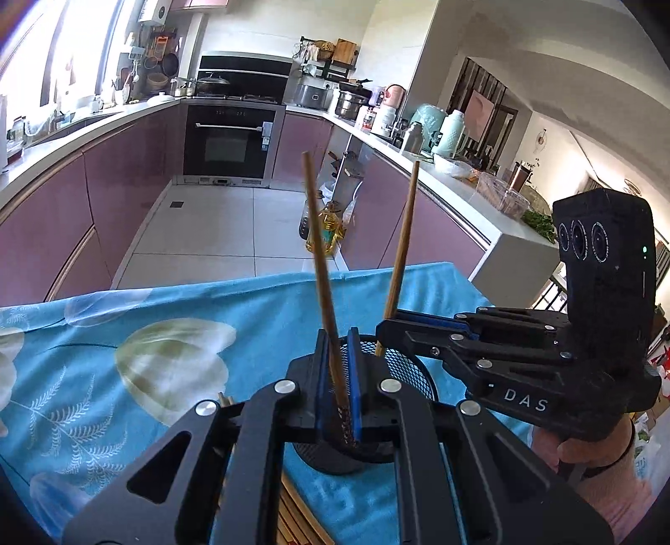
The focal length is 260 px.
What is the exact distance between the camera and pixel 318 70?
188.2cm

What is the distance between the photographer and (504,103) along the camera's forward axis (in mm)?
2745

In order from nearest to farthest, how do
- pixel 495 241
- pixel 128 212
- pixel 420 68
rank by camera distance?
pixel 495 241 < pixel 128 212 < pixel 420 68

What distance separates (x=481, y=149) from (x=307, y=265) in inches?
125.56

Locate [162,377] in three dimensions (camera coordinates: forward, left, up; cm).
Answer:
(17.5, 15.5, -9.4)

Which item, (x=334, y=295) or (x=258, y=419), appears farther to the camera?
(x=334, y=295)

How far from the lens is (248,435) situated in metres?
0.055

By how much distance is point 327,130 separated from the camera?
5.805ft

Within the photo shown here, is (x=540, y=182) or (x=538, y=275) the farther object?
(x=540, y=182)

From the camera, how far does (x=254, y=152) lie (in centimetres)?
185.9

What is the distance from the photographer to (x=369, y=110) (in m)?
1.460

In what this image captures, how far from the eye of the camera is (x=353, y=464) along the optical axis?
150 mm

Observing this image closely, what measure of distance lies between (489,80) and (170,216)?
402.5cm

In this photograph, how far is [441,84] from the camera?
4.092 feet

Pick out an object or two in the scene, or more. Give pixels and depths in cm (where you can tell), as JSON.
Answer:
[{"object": "blue flowered tablecloth", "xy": [168, 336], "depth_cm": 20.6}, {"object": "black mesh holder", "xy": [402, 373]}, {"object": "wooden chopstick", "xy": [320, 252]}]

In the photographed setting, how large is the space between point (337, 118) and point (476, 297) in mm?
1619

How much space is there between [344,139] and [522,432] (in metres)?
1.674

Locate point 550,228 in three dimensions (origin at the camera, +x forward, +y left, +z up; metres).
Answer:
(0.704, -0.790, 0.157)
